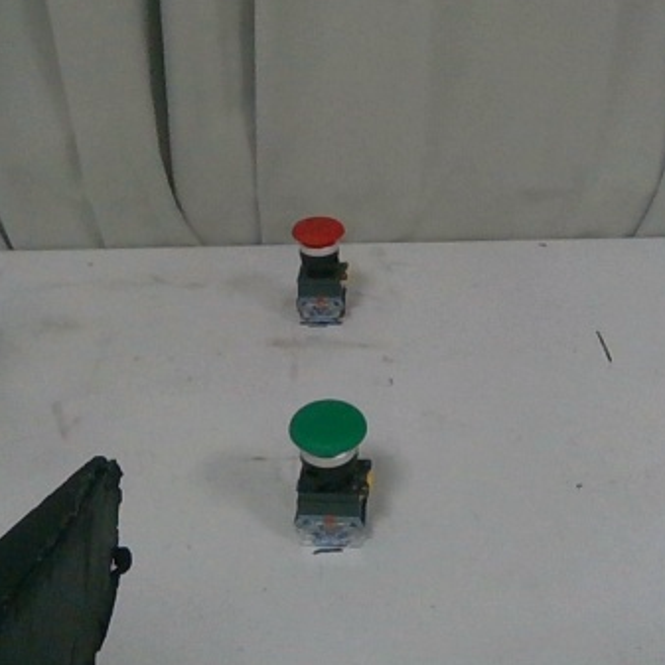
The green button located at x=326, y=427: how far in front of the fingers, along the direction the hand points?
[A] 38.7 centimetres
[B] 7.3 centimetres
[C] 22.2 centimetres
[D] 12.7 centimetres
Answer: C
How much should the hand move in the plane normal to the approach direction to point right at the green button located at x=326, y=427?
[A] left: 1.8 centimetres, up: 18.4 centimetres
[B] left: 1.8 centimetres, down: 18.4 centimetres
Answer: B
